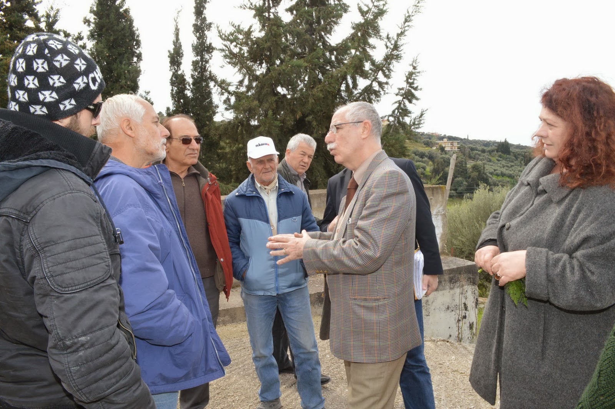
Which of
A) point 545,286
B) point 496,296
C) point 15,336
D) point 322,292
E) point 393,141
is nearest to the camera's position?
point 15,336

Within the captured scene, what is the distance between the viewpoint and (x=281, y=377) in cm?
405

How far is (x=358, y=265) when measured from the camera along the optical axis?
2.23m

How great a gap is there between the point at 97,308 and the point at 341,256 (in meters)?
1.32

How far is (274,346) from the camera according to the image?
162 inches

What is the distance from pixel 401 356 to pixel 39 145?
199 cm

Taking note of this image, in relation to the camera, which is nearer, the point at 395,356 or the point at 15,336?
the point at 15,336

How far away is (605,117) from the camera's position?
6.09ft

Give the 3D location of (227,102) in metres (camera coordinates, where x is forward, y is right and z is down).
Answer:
(10.19, -1.90, -2.42)

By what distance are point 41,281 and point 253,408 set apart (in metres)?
2.86

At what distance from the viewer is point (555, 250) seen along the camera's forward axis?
6.26ft

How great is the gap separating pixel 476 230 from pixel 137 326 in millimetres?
11493

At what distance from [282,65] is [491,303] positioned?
8220 mm

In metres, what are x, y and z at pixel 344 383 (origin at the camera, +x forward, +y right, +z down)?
(3.92, 0.34, 1.64)

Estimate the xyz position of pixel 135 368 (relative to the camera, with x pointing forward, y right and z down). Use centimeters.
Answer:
(129, -52, 49)

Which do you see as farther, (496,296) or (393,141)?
(393,141)

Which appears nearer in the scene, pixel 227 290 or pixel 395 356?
pixel 395 356

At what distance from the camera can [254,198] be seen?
3.43 metres

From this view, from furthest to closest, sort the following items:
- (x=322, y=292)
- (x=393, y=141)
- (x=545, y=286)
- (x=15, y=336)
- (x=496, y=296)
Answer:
1. (x=393, y=141)
2. (x=322, y=292)
3. (x=496, y=296)
4. (x=545, y=286)
5. (x=15, y=336)

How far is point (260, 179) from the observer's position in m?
3.49

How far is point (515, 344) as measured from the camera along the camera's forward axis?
1997 mm

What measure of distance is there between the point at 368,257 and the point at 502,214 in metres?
0.75

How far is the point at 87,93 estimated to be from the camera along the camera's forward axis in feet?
4.67
